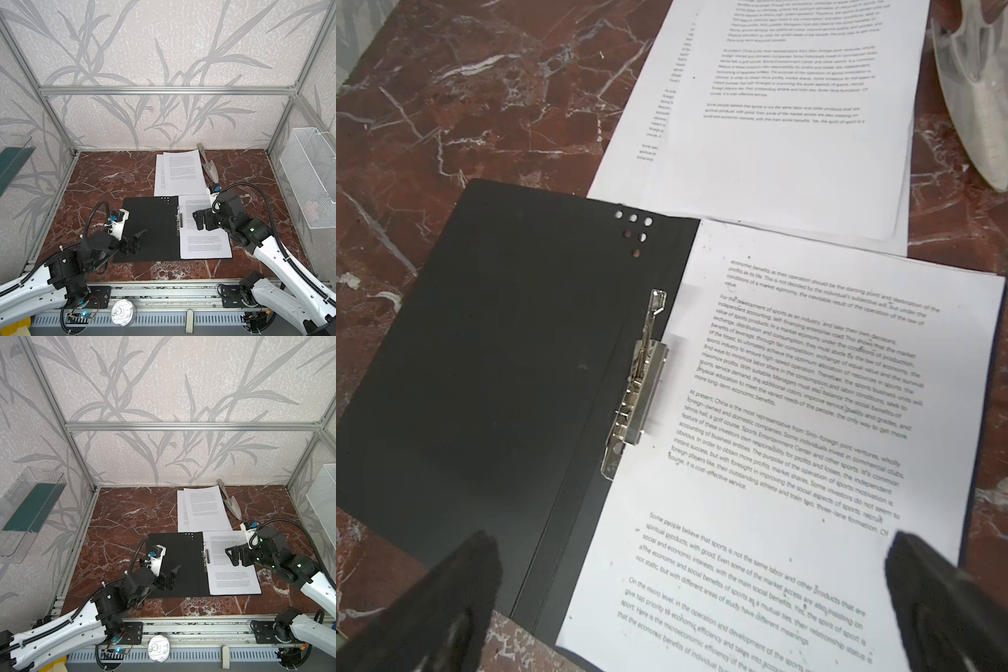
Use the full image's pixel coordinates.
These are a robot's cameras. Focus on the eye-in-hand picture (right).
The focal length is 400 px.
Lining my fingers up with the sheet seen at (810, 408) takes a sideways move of 84 mm to the right.
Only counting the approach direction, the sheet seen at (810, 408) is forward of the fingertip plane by 150 mm.
